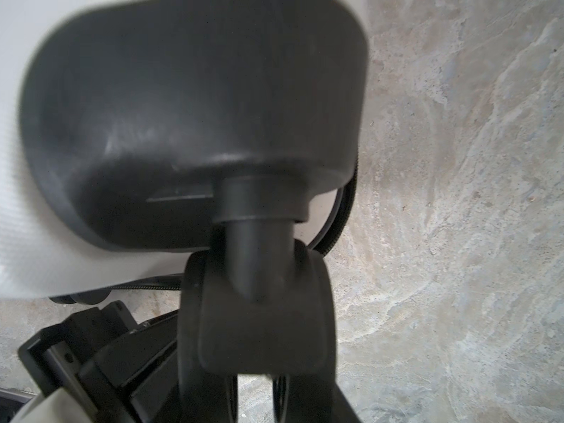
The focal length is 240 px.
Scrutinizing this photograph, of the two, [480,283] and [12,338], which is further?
[12,338]

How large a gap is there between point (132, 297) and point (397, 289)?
311 millimetres

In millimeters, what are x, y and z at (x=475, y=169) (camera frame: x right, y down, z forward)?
(184, -36, 264)

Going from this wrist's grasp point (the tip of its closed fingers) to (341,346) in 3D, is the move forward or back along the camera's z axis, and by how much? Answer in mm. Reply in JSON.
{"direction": "forward", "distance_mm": 175}

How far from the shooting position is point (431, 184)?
10.43 inches

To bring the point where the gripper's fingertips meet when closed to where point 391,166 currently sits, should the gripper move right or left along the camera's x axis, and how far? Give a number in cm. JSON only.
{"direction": "right", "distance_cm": 12.4}

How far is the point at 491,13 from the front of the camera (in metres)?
0.27

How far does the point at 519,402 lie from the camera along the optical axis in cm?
25.7

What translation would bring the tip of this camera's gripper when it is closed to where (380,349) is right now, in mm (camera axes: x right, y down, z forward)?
(118, 83, 173)

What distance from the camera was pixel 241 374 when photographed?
4.9 cm

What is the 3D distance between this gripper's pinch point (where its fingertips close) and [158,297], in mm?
236

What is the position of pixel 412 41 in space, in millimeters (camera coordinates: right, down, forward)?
(125, -156, 269)

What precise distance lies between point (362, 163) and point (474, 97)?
0.11m

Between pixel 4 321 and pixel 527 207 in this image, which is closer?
pixel 527 207

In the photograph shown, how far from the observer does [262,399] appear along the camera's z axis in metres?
0.06

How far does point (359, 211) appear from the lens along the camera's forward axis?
26.7 centimetres

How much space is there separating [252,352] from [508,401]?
34.0cm

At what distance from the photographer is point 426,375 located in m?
0.26

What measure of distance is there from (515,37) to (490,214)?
0.15 metres

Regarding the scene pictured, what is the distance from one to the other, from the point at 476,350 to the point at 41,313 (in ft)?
1.74

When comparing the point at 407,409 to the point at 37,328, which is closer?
the point at 407,409

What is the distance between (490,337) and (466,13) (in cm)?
29.3

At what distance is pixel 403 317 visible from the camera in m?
0.26

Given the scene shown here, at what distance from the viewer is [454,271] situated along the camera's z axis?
262 millimetres

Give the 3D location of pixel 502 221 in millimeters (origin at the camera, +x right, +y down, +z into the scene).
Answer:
(208, 10, 262)
